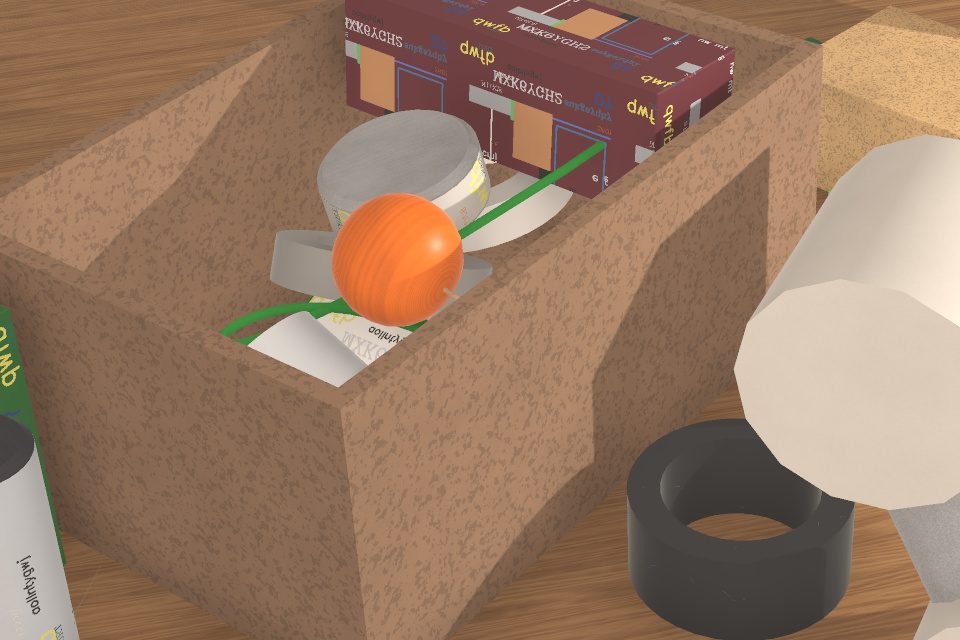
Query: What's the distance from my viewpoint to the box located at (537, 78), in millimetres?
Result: 1052 mm or so.
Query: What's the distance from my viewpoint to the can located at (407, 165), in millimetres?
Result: 1031 mm or so.
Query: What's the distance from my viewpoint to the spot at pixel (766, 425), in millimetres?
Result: 705 mm or so.
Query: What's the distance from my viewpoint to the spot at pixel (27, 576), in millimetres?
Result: 907 mm or so.
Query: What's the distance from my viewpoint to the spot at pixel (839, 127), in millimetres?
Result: 1244 mm or so.
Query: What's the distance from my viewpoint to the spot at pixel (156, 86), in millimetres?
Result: 1440 mm or so.
